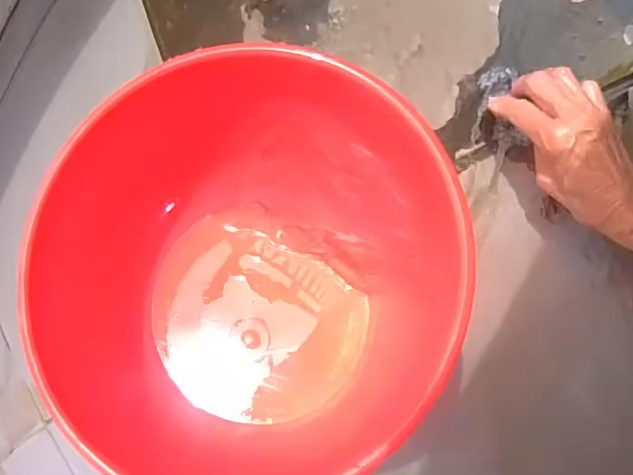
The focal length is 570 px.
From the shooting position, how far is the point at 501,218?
46.5 centimetres

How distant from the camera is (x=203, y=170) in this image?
12.80 inches

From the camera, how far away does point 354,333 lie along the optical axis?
331mm

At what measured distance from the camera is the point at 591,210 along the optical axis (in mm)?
350

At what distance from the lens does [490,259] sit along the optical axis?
0.477 m

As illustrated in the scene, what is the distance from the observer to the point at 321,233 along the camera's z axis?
0.338 metres

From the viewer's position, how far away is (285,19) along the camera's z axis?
0.531 m

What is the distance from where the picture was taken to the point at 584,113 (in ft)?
1.138

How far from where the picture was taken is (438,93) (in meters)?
0.474
